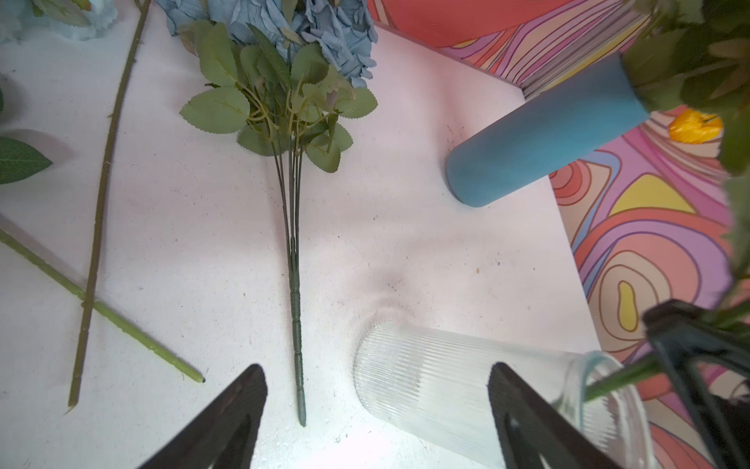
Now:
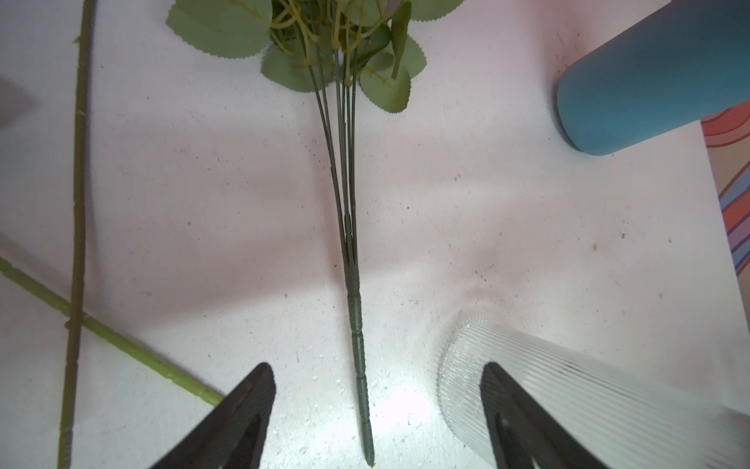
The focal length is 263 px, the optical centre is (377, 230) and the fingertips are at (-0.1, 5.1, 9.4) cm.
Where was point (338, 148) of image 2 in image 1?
[288, 193]
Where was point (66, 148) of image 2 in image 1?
[93, 185]
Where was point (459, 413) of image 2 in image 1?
[371, 390]
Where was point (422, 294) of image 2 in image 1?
[347, 298]
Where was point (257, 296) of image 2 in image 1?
[222, 294]
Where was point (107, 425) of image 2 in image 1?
[98, 385]
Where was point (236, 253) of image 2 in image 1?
[209, 262]
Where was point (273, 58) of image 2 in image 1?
[246, 134]
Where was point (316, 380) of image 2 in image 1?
[263, 358]
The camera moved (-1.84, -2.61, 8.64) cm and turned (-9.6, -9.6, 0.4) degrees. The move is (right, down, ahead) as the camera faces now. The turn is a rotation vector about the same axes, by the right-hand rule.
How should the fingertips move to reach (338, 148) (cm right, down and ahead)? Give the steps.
Same point in image 1: (288, 193)
Lens distortion: small
With the camera's turn undone = (288, 193) rotated by (9.6, 9.6, -0.4) degrees = (332, 149)
Disparity in x = 332 - 338 = -6 px, too small to triangulate
Depth by eye ≈ 19.0 cm
Right of the camera ≈ -2.8 cm
Down from the camera ≈ -5.6 cm
From the fingertips = (right, down, depth) - fingertips = (-2.8, -5.6, 19.0) - (-0.1, 5.1, 9.4) = (-2.7, -10.7, 9.6) cm
Would the fingertips close on that exact spot? no
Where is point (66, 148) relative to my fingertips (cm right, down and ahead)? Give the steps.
Same point in image 1: (93, 185)
Lens distortion: small
With the camera's turn undone = (93, 185) rotated by (9.6, 9.6, -0.4) degrees = (166, 150)
Disparity in x = 166 - 66 = 100 px
Pixels from centre = 166 - 377 = -211 px
Depth = (focal length × move right - pixels from centre × move ahead) / disparity = (263 × (-1.84) - (-211) × 8.64) / 100 = (-483.92 - (-1823.04)) / 100 = 1339.12 / 100 = 13.4 cm
Right of the camera ≈ -15.9 cm
Down from the camera ≈ -3.9 cm
From the fingertips = (right, down, depth) - fingertips = (-15.9, -3.9, 13.4) - (-0.1, 5.1, 9.4) = (-15.8, -9.0, 4.0) cm
Would the fingertips close on that exact spot? no
